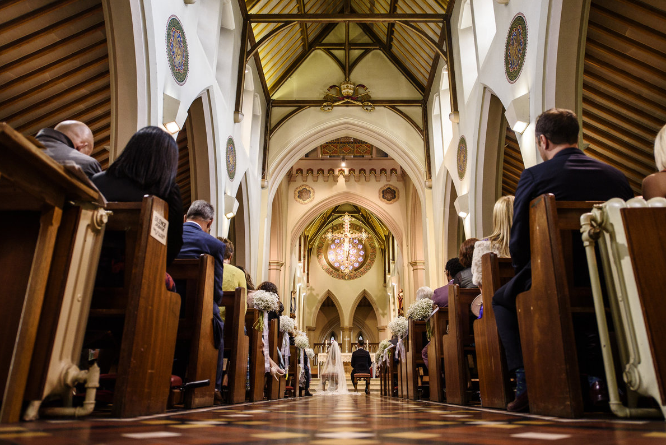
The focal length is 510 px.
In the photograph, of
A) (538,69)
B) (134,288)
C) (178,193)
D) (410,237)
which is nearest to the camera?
(134,288)

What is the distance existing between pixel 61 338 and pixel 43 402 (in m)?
0.32

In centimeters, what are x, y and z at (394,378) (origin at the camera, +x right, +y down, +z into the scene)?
(84, 215, 699)

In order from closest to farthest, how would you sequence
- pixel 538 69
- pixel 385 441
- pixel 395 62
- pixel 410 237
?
pixel 385 441 → pixel 538 69 → pixel 395 62 → pixel 410 237

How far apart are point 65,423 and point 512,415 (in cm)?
149

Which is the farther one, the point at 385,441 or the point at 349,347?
the point at 349,347

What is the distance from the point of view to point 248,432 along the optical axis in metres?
1.24

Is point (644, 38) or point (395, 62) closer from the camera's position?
point (644, 38)

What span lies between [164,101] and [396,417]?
13.0ft

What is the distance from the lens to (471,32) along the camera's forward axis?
7.72 metres

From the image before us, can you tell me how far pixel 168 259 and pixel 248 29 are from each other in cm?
707

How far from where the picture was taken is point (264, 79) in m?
10.1

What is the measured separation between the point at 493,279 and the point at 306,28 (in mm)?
8690

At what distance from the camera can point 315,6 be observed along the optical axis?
33.0 ft

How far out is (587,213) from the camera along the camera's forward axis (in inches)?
63.2

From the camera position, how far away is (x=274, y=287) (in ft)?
14.3

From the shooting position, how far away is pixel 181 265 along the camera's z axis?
2.58 m

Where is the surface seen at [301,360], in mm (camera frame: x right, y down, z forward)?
(-453, 1987, 7334)

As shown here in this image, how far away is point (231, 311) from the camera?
10.9 feet

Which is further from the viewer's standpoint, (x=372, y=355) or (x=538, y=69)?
(x=372, y=355)

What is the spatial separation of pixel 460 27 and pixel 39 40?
18.7ft

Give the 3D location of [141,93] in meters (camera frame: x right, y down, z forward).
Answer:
(-1.70, -1.14, 4.51)

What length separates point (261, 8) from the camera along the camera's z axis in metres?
8.63
